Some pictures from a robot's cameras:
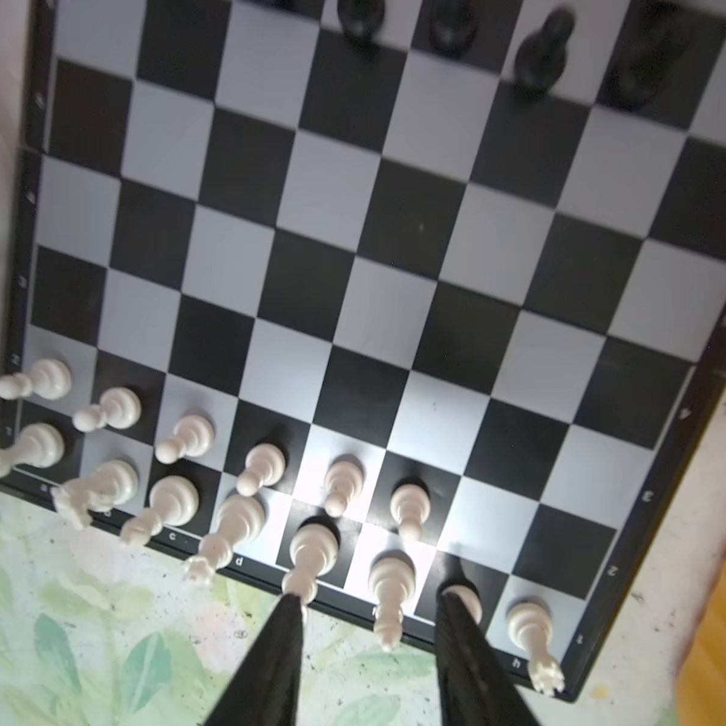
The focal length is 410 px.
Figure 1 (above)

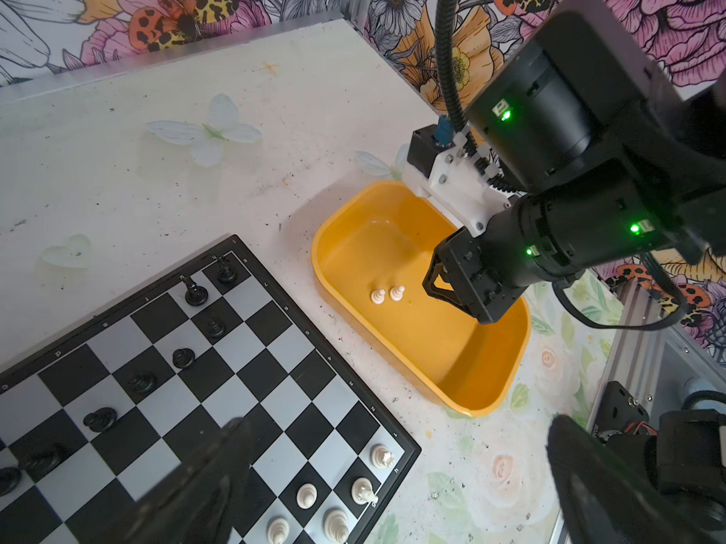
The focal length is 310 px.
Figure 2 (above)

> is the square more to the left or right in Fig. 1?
Right
